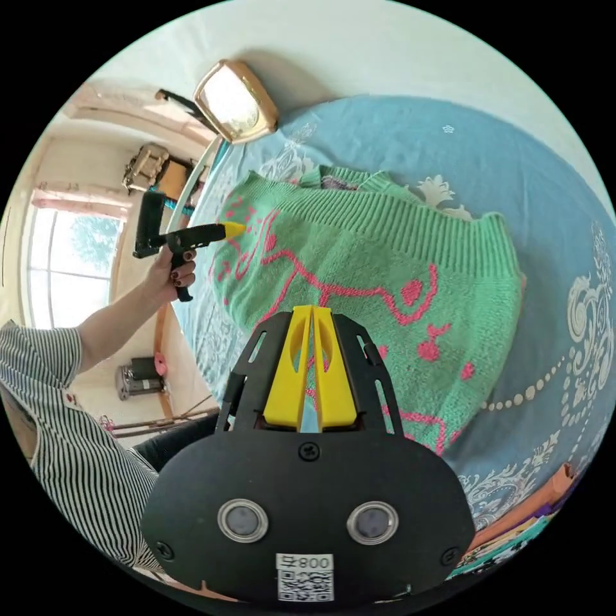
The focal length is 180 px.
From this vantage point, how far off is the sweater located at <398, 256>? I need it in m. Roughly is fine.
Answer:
0.18
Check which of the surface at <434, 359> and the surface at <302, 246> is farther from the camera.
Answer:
surface at <302, 246>
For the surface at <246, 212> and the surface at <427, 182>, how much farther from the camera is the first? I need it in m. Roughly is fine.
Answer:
0.17
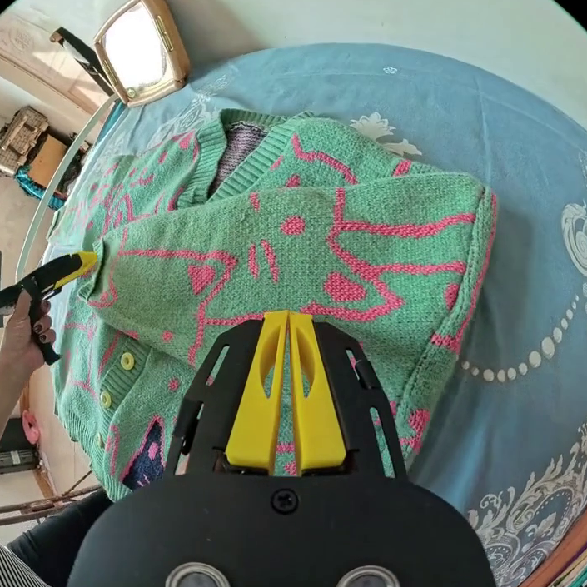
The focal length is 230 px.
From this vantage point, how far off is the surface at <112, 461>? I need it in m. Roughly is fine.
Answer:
0.20
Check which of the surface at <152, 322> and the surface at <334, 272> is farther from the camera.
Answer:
surface at <152, 322>
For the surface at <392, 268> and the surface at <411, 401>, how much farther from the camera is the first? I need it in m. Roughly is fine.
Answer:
0.04
